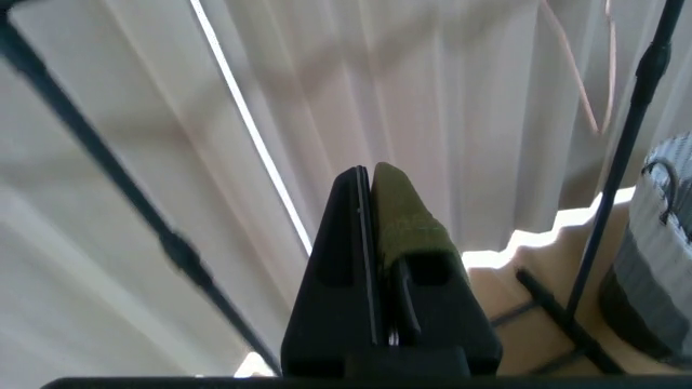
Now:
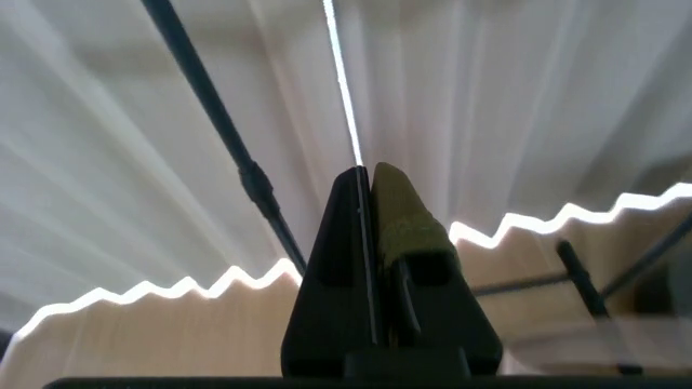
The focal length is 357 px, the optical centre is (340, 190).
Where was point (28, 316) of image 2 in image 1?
out of view
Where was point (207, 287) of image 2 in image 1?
out of view
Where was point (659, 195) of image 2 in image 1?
[588, 205]
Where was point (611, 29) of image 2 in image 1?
[484, 73]
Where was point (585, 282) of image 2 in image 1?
[552, 303]
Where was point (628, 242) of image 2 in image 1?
[576, 255]
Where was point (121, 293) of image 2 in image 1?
out of view
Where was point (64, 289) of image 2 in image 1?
out of view
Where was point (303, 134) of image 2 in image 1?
[241, 214]
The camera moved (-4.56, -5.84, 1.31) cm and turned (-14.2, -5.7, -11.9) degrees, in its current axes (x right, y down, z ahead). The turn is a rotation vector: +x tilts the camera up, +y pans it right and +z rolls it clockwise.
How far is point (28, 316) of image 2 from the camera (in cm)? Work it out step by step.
Match in image 1: out of view, so can't triangulate
Estimated depth ~ 129.5 cm
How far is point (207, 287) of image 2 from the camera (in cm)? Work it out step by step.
Match in image 1: out of view, so can't triangulate
Estimated depth ~ 125.9 cm
